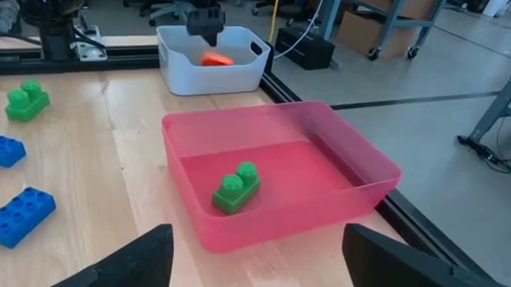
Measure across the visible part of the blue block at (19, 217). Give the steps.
Physical size ≈ 3.5 cm
Opposite edges: (8, 204), (30, 229)
Size in the image = sqrt((30 - 8)^2 + (229 - 204)^2) = 33 px
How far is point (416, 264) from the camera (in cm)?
7.4
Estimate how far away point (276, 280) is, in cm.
32.2
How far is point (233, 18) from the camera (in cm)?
340.3
